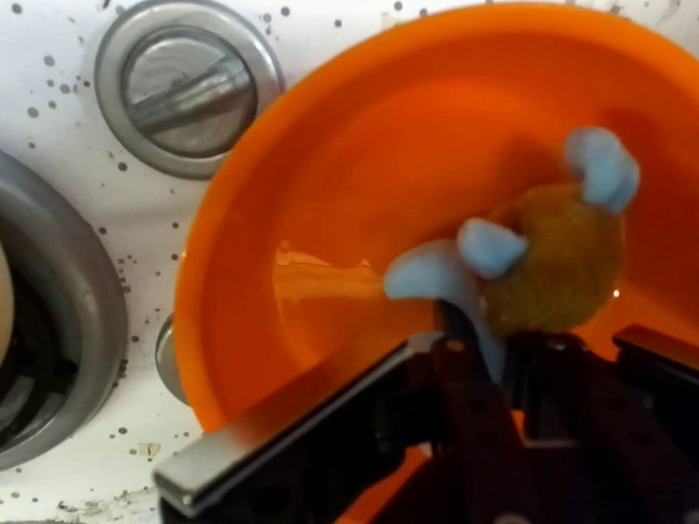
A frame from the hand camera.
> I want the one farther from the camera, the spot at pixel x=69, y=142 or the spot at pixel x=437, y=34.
spot at pixel x=69, y=142
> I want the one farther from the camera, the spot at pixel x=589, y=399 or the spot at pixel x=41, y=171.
spot at pixel x=41, y=171
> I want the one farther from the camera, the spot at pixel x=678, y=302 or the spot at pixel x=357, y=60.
spot at pixel x=678, y=302
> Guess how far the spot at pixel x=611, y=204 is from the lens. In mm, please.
140
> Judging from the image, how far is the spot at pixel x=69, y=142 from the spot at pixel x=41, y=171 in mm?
14
